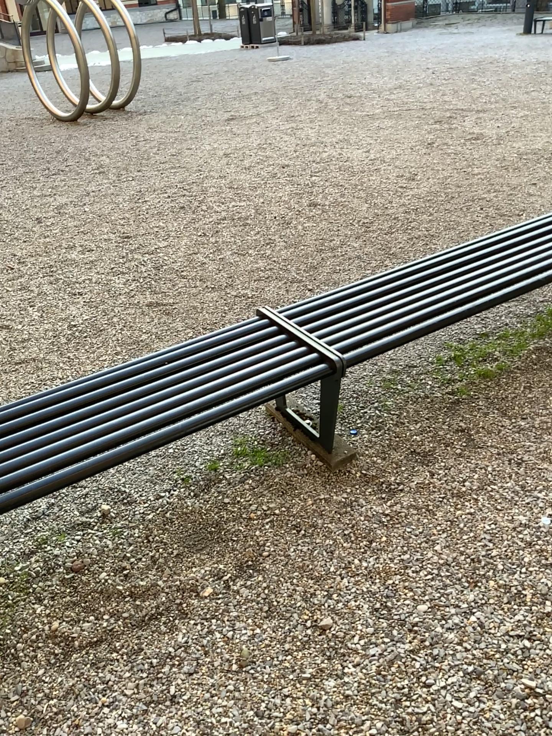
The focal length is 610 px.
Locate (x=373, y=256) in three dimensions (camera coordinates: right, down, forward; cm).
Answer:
(68, -71, 414)

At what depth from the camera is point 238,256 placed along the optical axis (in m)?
4.28

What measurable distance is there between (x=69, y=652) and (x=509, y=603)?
1256mm

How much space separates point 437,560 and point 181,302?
2362mm

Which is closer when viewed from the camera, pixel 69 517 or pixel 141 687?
pixel 141 687

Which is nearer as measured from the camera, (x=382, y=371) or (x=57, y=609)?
(x=57, y=609)

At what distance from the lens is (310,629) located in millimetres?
1713

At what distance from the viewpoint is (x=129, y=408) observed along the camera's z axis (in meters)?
1.92

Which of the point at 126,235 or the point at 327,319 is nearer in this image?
the point at 327,319

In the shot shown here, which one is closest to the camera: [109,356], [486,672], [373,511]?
[486,672]

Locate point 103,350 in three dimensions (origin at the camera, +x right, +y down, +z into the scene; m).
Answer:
(-0.93, -0.05, 3.29)

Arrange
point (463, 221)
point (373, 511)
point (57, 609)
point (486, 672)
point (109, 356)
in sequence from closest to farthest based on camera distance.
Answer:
1. point (486, 672)
2. point (57, 609)
3. point (373, 511)
4. point (109, 356)
5. point (463, 221)

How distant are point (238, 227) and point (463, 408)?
274 cm

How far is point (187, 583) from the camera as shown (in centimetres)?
189

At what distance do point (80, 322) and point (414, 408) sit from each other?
205cm

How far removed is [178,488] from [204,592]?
512 millimetres

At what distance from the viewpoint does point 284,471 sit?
2.33 m

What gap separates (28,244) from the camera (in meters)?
4.80

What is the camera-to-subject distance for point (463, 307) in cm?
240

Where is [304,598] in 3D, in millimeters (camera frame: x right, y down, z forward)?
(89, 709, 1808)

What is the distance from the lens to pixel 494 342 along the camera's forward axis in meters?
2.94

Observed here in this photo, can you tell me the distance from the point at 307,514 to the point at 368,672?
0.61m

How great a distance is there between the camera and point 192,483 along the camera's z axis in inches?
91.0
